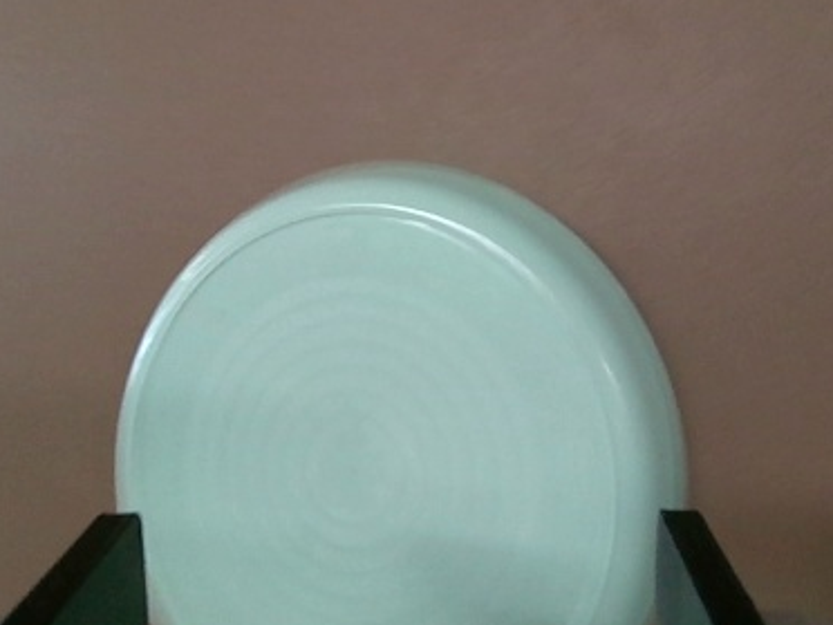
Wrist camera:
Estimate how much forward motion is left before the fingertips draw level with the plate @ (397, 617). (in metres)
Roughly 0.088m.
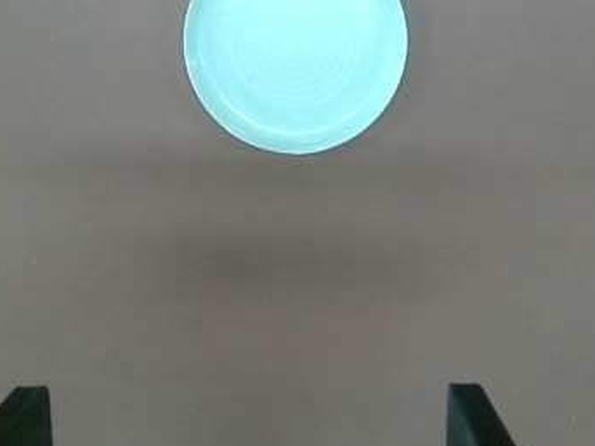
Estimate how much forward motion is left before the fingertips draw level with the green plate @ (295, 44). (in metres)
Roughly 0.419m.
